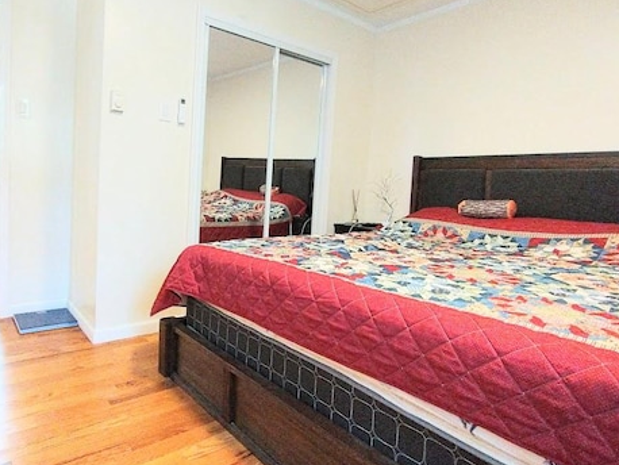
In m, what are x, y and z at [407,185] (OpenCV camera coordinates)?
(0.84, -0.41, 3.47)

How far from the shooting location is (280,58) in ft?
9.76

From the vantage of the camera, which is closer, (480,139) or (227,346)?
(227,346)

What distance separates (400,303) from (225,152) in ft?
6.96

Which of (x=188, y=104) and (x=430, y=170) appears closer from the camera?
(x=188, y=104)

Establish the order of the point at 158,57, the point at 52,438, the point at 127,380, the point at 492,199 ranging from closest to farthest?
the point at 52,438 < the point at 127,380 < the point at 158,57 < the point at 492,199

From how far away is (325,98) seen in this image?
3.33 metres

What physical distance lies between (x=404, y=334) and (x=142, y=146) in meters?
1.94

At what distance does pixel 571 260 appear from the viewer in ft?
6.60

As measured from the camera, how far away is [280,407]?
134 centimetres

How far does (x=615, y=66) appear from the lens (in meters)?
2.46

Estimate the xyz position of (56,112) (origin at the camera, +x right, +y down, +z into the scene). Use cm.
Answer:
(-177, -84, 255)

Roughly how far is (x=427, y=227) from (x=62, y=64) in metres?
2.75

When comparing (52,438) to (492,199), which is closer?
(52,438)

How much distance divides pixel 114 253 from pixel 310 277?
1.50 meters

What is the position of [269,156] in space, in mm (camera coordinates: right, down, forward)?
(-323, -612, 3057)

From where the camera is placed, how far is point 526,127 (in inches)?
111

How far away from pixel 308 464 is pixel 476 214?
1958 millimetres

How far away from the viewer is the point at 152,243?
7.90ft

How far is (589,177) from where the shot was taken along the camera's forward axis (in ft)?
8.23

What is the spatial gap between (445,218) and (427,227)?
0.47 ft

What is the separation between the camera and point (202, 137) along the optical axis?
2.52 metres

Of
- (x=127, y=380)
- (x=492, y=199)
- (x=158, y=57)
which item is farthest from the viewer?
(x=492, y=199)
